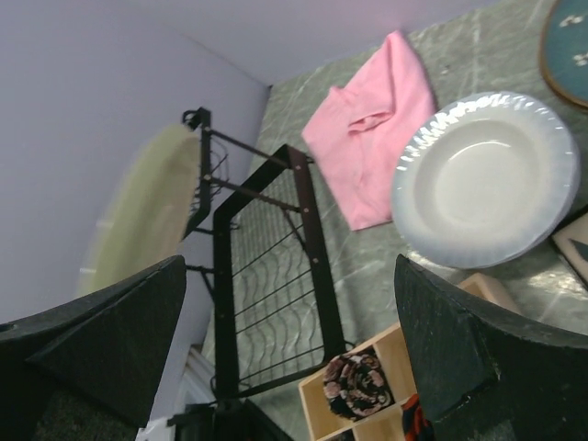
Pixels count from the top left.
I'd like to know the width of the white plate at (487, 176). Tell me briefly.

Maybe 20.2 cm.

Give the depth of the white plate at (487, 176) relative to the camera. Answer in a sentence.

It's 42.6 cm away.

